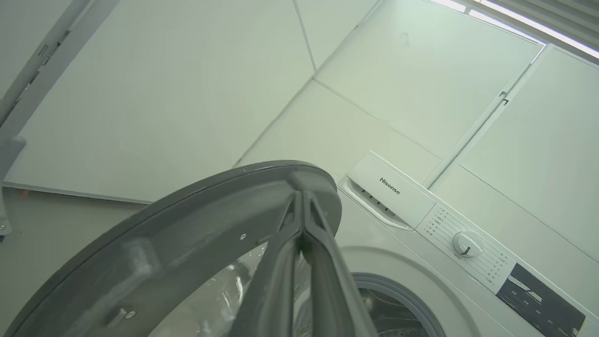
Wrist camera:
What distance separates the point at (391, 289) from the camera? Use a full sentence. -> Measured from the camera, the point at (391, 289) is 47.7cm away.
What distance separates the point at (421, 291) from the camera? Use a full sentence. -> Measured from the camera, the point at (421, 291) is 46.1cm away.
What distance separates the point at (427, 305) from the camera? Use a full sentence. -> Measured from the camera, the point at (427, 305) is 45.4cm away.
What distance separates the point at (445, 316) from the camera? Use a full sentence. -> Measured from the camera, the point at (445, 316) is 43.9cm away.
